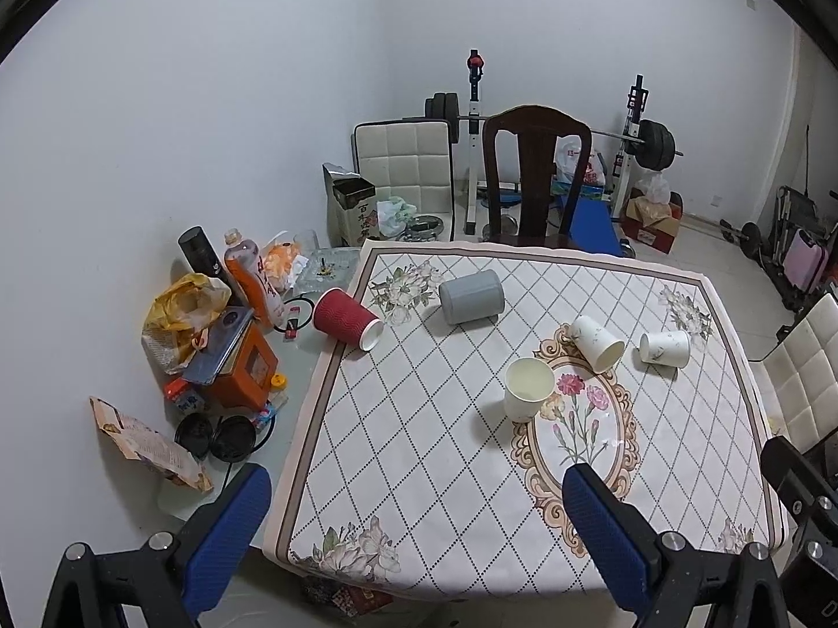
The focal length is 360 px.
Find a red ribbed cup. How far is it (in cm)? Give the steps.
Location: (339, 315)
Edges: (317, 303), (380, 335)
Apparent span = sqrt((380 - 317)^2 + (335 - 303)^2) = 71 px
Actual span ≈ 12.8 cm
Depth = focal length * actual span / apparent span = 360 * 12.8 / 71 = 64.9 cm
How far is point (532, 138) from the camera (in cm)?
106.9
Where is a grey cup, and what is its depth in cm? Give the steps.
Location: (474, 296)
Edges: (441, 304), (503, 289)
Apparent span = sqrt((503 - 441)^2 + (304 - 289)^2) = 64 px
Actual span ≈ 11.4 cm
Depth = focal length * actual span / apparent span = 360 * 11.4 / 64 = 64.1 cm
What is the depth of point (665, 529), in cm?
39.3
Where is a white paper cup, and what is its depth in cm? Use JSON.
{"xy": [528, 377], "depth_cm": 48.1}
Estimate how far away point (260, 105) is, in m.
0.667
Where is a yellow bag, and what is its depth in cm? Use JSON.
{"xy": [192, 305], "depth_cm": 54.1}
